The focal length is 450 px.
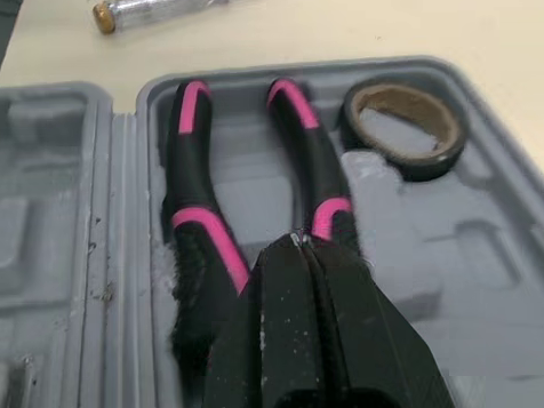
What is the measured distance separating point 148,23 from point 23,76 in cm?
6.5

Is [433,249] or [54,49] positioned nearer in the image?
[433,249]

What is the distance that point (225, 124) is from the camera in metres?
0.164

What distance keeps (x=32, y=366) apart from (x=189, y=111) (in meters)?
0.086

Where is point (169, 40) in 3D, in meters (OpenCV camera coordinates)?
(-0.049, -0.078, 0.212)

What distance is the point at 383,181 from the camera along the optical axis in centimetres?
14.0

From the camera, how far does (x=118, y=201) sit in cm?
12.4

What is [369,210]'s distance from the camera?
0.433 ft

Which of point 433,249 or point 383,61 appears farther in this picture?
point 383,61

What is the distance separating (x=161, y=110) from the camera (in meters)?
0.157

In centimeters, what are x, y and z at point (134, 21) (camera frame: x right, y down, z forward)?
(-6.9, -9.2, 22.2)

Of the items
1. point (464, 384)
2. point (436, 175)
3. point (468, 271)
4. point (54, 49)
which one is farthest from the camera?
point (54, 49)

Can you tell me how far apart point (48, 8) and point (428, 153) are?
20.5cm

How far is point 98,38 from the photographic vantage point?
0.698 feet

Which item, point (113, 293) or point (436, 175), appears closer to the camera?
point (113, 293)

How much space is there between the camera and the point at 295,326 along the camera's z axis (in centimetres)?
6.4

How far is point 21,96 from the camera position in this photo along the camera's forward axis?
0.149 metres

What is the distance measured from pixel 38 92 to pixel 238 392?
13.4 centimetres

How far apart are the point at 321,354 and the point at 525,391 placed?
0.215 ft

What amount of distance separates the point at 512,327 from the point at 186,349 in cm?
8.2

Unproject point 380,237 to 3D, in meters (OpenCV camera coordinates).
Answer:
(0.031, 0.009, 0.127)

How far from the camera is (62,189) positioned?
5.42 inches

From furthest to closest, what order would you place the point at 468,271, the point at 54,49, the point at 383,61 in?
1. the point at 54,49
2. the point at 383,61
3. the point at 468,271
